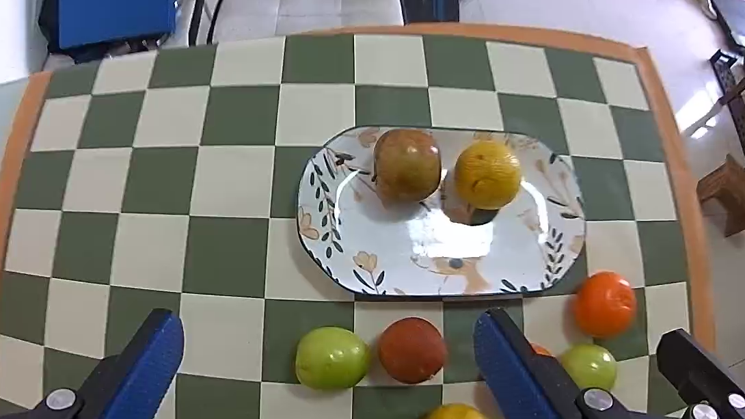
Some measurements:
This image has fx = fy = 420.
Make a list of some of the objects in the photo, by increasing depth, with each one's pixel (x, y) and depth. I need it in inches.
green apple: [590, 366]; 11.5 in
reddish brown fruit: [411, 350]; 11.9 in
green apple: [327, 357]; 12.1 in
yellow fruit: [486, 175]; 13.1 in
white floral plate: [437, 246]; 14.6 in

